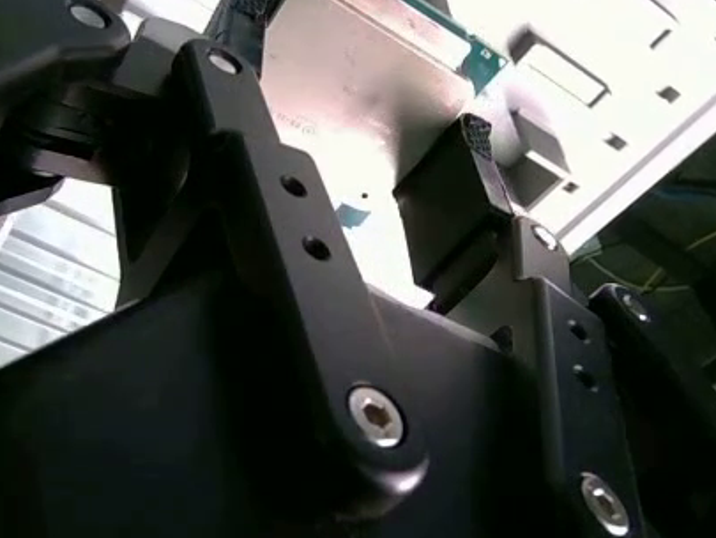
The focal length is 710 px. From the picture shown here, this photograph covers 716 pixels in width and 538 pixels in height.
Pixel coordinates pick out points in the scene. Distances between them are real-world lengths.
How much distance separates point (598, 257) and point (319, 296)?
160.0 cm

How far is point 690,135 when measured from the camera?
43.7cm

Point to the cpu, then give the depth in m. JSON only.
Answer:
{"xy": [377, 53], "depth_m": 0.148}

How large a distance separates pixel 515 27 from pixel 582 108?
61 mm

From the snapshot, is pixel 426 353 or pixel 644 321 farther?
pixel 644 321

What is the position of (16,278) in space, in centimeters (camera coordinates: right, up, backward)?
(-24.5, -0.7, -48.4)

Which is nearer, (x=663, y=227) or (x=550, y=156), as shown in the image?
(x=550, y=156)

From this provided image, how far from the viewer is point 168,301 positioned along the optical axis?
0.254 ft

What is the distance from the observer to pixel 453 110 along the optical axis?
0.161 metres

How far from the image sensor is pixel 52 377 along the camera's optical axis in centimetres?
6.3

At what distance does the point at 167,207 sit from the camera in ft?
0.336

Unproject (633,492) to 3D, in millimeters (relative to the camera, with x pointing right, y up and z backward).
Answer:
(32, -26, -85)

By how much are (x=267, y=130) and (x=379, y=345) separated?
4.0 cm

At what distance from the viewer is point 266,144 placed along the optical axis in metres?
0.095

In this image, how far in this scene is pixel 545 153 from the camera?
39.9cm

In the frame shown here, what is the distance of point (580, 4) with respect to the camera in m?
0.368

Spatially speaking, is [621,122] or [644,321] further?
[621,122]

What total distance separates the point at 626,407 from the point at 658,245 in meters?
1.548
